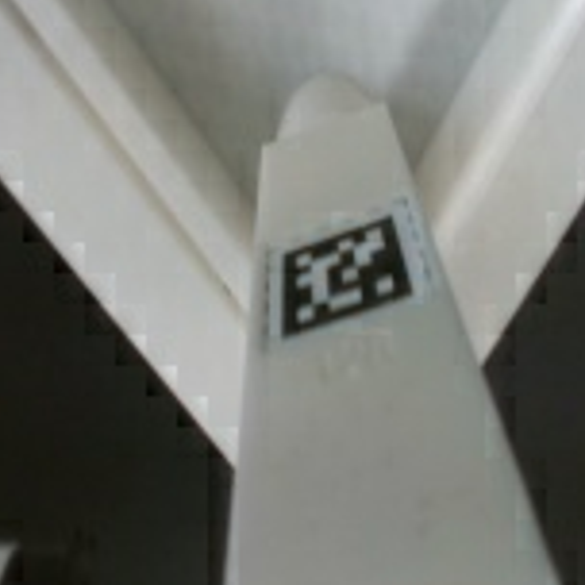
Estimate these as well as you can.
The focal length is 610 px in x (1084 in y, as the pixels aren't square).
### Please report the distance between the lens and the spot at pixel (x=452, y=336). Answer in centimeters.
8.1

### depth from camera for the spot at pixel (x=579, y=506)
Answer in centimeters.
20.6

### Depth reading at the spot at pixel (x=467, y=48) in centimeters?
16.9

